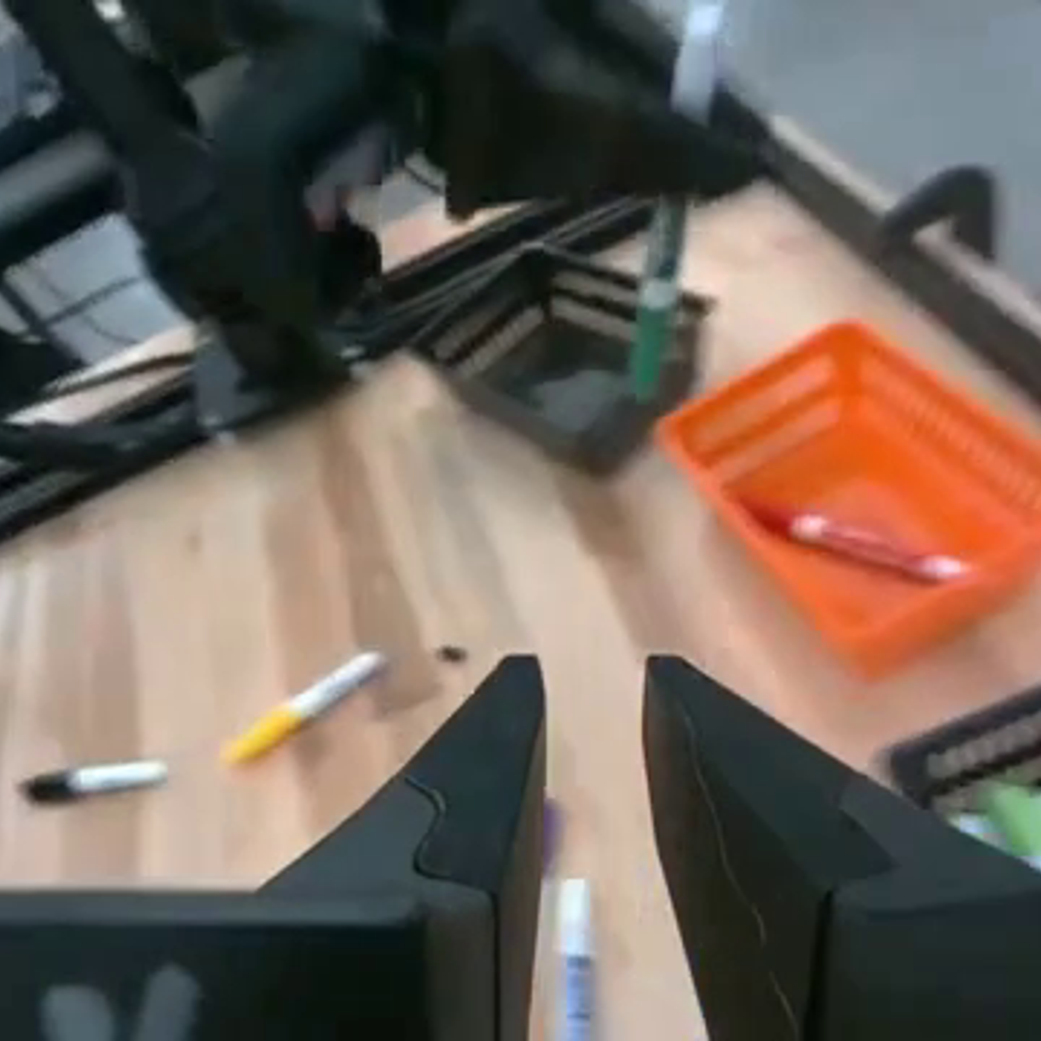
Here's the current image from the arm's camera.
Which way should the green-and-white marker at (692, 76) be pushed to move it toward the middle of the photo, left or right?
left
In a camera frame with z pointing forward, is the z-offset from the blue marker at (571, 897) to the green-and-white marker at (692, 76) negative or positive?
negative
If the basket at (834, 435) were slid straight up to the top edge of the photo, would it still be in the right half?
yes
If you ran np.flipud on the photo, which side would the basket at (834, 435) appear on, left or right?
right
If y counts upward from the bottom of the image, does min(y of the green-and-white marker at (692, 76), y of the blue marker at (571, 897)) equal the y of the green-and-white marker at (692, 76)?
no
